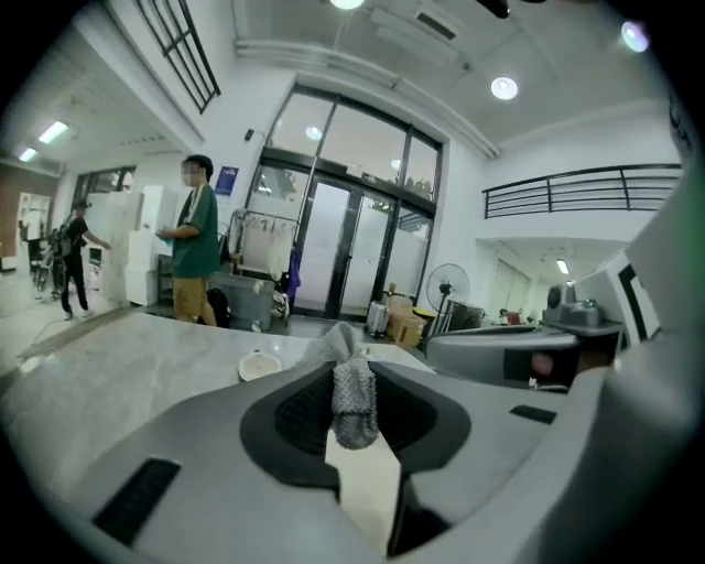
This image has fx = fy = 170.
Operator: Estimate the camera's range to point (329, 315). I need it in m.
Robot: Roughly 2.92 metres.
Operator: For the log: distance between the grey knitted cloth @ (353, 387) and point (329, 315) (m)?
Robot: roughly 2.89 metres
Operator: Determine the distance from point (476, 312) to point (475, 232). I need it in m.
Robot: Somewhere around 1.95 metres.
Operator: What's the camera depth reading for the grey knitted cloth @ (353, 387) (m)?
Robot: I'd estimate 0.09 metres.
